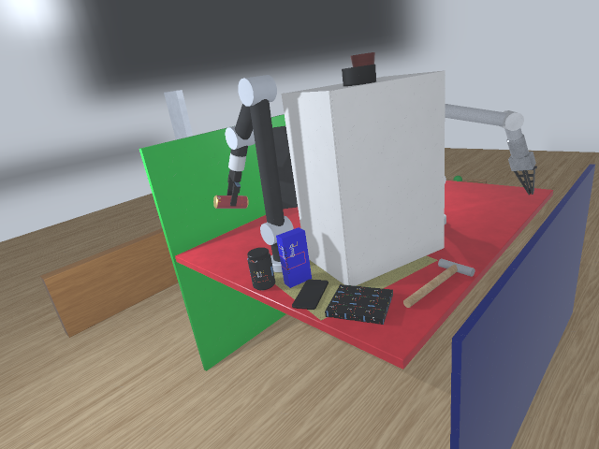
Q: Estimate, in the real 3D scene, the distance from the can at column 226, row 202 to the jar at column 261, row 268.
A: 0.41 m
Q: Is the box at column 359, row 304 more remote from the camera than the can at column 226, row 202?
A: no
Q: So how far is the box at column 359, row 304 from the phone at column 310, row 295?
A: 0.17 m
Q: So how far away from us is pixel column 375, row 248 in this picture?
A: 1.21 m
